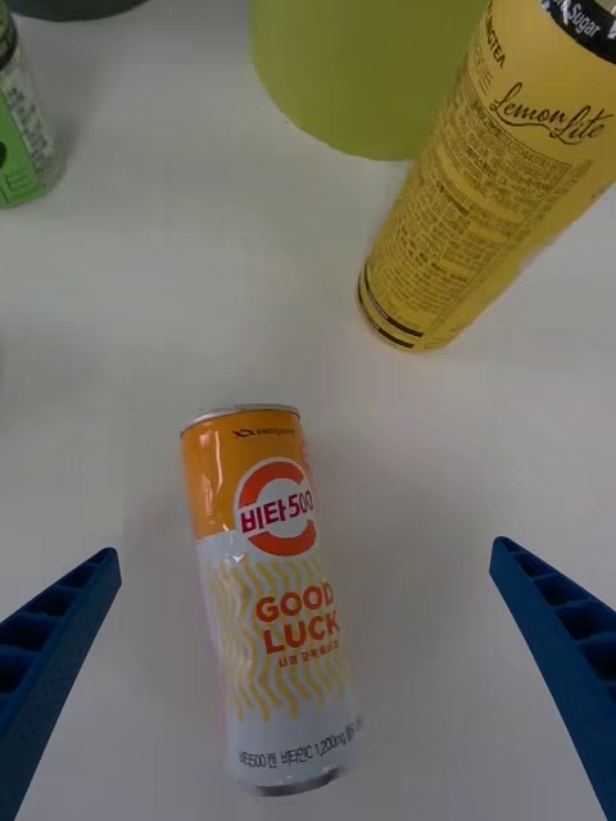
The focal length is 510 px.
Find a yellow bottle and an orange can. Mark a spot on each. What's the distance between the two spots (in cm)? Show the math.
Yellow bottle: pixel (531, 123), depth ≈ 13.6 cm
Orange can: pixel (289, 702), depth ≈ 16.6 cm
Offset in the image plane ≈ 18.8 cm
Depth offset = 16.6 − 13.6 = 3.0 cm
Distance = √(offset in the image plane² + depth offset²) = √(18.8² + 3.0²) = 19.0 cm
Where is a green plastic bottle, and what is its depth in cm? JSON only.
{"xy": [366, 78], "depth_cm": 25.9}
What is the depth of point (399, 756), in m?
0.215
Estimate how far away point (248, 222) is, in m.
0.281
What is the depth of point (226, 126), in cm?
29.8
